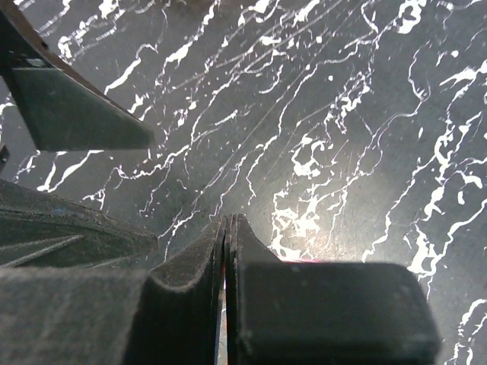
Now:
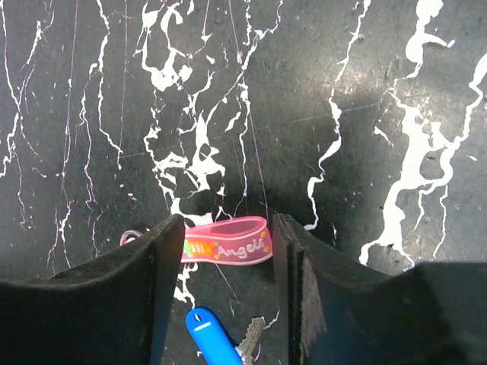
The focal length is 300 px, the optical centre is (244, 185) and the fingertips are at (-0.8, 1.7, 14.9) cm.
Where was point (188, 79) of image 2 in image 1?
[316, 176]
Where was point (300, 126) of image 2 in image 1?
[368, 222]
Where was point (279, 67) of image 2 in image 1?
[366, 191]
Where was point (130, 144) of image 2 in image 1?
[264, 194]
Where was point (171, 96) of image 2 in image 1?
[302, 180]
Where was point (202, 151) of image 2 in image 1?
[308, 215]
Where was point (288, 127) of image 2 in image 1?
[361, 220]
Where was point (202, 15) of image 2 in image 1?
[335, 152]
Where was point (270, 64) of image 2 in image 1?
[362, 188]
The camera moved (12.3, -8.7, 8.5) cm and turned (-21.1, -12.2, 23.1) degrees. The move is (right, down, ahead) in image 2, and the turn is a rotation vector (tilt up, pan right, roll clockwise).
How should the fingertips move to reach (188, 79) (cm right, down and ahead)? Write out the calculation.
Same point in image 1: (316, 176)
Lens distortion: small
Corrected for the turn = (316, 176) rotated by (21.1, 12.2, -23.1) degrees = (363, 7)
Parallax in x = 363 − 188 = 175 px
Pixels from centre = 363 − 244 = 119 px
Depth = (focal length × move right − pixels from centre × move ahead) ÷ parallax = (300 × 12.3 − 119 × 8.5) ÷ 175 = (3690 − 1011.5) ÷ 175 = 2678.5 ÷ 175 = 15.3 cm
Right of the camera = (x − centre x) × depth ÷ focal length = (188 − 244) × 15.3 ÷ 300 = -2.9 cm
Down from the camera = (y − centre y) × depth ÷ focal length = (79 − 185) × 15.3 ÷ 300 = -5.4 cm
Offset = (right, down, depth) − fingertips = (-2.9, -5.4, 15.3) − (-0.8, 1.7, 14.9) = (-2.1, -7.1, 0.4) cm
If I closed now, would that point be between the fingertips? no
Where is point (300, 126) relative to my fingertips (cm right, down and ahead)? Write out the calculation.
Same point in image 1: (368, 222)
Lens distortion: small
Corrected for the turn = (368, 222) rotated by (21.1, 12.2, -23.1) degrees = (442, 33)
Parallax in x = 442 − 300 = 142 px
Pixels from centre = 442 − 244 = 198 px
Depth = (focal length × move right − pixels from centre × move ahead) ÷ parallax = (300 × 12.3 − 198 × 8.5) ÷ 142 = (3690 − 1683) ÷ 142 = 2007 ÷ 142 = 14.1 cm
Right of the camera = (x − centre x) × depth ÷ focal length = (300 − 244) × 14.1 ÷ 300 = 2.6 cm
Down from the camera = (y − centre y) × depth ÷ focal length = (126 − 185) × 14.1 ÷ 300 = -2.8 cm
Offset = (right, down, depth) − fingertips = (2.6, -2.8, 14.1) − (-0.8, 1.7, 14.9) = (3.4, -4.5, -0.8) cm
If I closed now, would that point be between the fingertips? no
